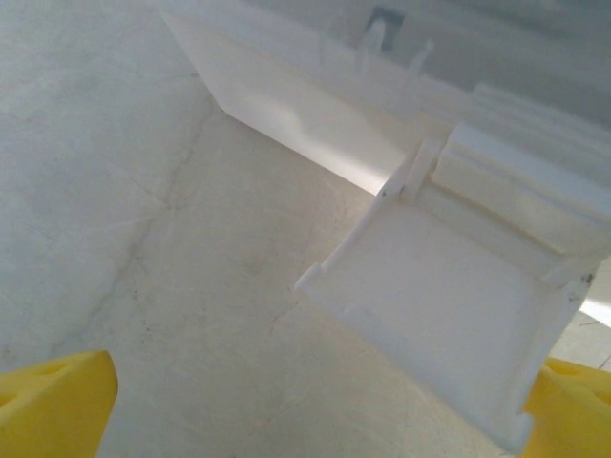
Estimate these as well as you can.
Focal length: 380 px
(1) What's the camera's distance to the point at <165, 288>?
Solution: 144 mm.
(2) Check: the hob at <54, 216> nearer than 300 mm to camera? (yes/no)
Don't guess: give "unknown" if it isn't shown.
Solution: unknown
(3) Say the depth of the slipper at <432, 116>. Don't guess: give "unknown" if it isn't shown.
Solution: unknown
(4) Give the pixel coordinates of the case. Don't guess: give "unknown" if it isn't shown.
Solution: <316, 135>
